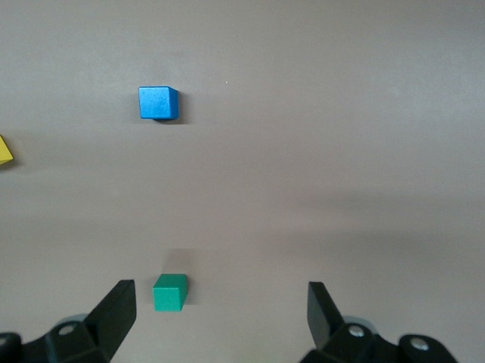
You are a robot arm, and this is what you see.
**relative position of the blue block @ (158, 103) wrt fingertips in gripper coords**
left: 12.1 centimeters, up: 14.9 centimeters, forward: 31.3 centimeters

